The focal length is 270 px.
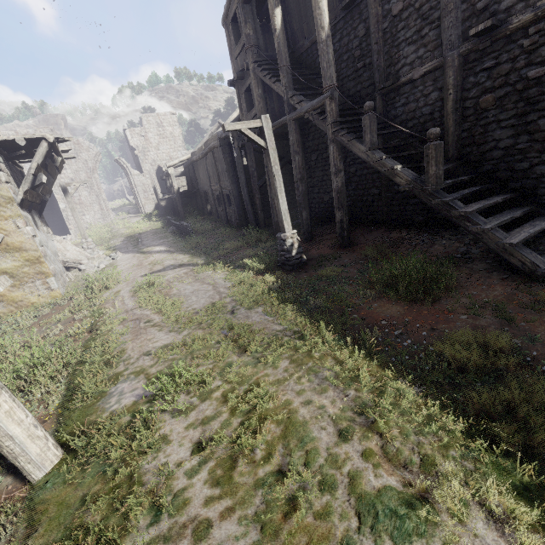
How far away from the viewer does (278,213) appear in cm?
906

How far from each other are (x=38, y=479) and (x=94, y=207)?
1360 inches

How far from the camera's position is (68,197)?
16.7 meters

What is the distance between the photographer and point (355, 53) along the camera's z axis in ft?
32.2

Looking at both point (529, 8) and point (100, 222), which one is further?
point (100, 222)

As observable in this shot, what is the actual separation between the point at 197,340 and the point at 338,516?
162 inches

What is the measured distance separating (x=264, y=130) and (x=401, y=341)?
6.89m

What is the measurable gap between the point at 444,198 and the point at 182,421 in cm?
729

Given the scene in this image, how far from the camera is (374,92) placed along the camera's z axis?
9711 millimetres

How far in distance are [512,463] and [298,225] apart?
12.6m

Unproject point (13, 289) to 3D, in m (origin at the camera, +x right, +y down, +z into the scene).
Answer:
(-10.04, 0.64, 10.55)

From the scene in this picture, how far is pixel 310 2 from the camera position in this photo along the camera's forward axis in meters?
10.9

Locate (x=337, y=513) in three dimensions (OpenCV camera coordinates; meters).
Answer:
(0.61, 2.25, 2.54)

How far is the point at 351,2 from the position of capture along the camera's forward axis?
917 cm

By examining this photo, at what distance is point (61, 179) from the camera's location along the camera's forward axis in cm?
2945

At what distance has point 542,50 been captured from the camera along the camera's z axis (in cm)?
594

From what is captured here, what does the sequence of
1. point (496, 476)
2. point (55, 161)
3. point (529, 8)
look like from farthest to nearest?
point (55, 161)
point (529, 8)
point (496, 476)

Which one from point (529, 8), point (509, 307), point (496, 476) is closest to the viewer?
point (496, 476)

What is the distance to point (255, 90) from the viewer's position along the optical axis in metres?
12.1

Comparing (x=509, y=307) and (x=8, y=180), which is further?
(x=8, y=180)

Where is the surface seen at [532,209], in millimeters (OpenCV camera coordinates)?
(6332, -1544, 6633)

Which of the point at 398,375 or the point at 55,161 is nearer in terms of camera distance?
the point at 398,375

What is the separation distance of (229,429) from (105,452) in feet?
5.82
